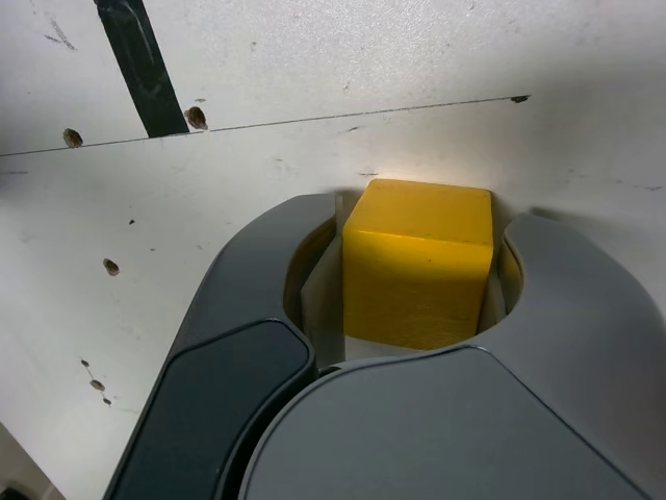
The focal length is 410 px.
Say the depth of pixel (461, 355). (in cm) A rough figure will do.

Pixel (461, 355) sits about 7 centimetres away.

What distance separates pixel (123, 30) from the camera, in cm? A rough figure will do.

Approximately 14 centimetres.

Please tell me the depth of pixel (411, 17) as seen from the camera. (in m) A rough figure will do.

Pixel (411, 17) sits about 0.11 metres away.

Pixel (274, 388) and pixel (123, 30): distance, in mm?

That's roughly 139 millimetres.

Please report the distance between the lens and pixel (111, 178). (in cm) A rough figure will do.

Pixel (111, 178) sits about 18 centimetres away.

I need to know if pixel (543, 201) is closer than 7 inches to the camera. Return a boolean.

true

